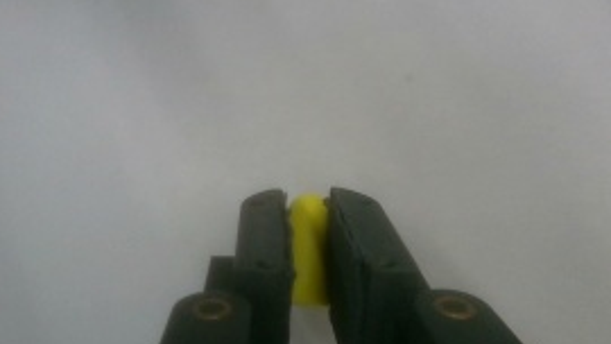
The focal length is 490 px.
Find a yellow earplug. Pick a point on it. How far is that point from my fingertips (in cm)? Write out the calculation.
Where the fingertips would meet: at (300, 223), depth ≈ 11.2 cm
Yellow earplug: at (306, 209), depth ≈ 9.2 cm
Ahead = object depth - fingertip depth = 9.2 - 11.2 = -2.0 cm
Right of the fingertips ≈ 0.0 cm
Down from the fingertips ≈ -0.4 cm
Distance = sqrt(ahead^2 + right^2 + down^2) = sqrt((-2.0)^2 + 0.0^2 + (-0.4)^2) = 2.0 cm
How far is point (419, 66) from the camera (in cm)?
14.4
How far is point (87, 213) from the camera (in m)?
0.135
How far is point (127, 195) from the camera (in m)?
0.136
